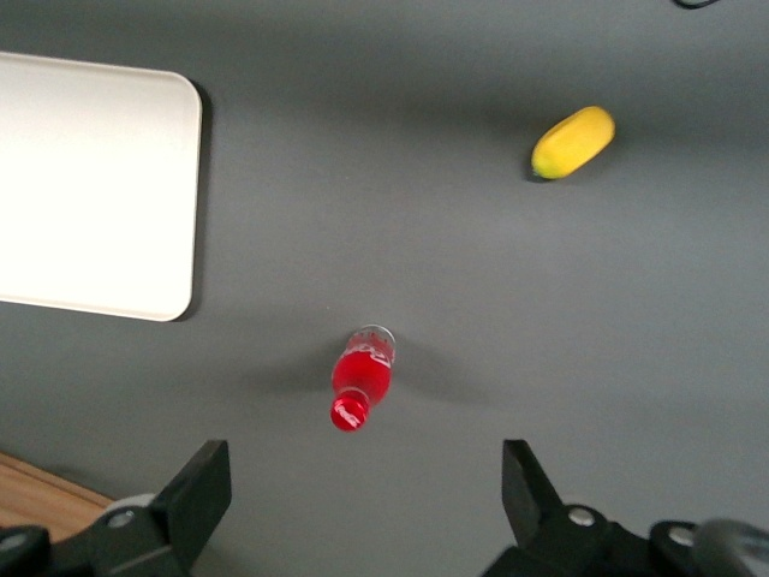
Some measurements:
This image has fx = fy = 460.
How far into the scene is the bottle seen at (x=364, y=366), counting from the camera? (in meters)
0.400
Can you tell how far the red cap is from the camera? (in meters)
0.347
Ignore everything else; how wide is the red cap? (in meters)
0.028
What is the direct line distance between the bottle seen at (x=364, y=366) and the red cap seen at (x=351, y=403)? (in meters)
0.057
